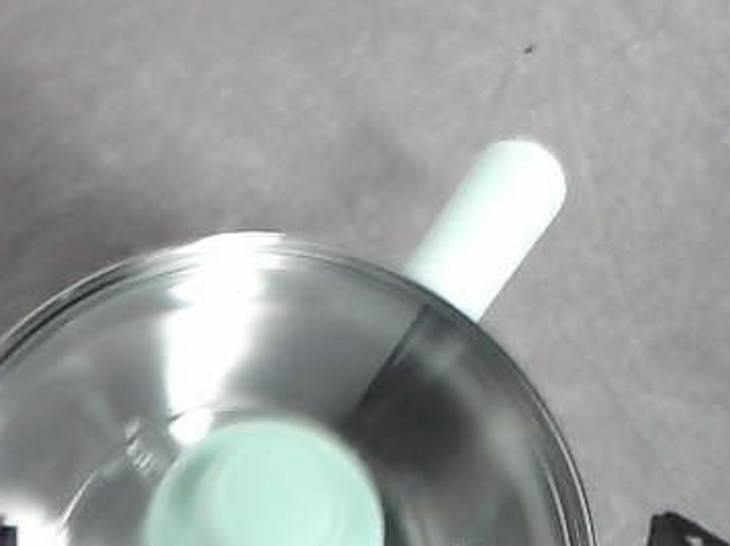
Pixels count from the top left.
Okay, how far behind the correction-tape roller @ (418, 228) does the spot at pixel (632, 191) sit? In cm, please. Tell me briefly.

I don't see any correction-tape roller in this image.

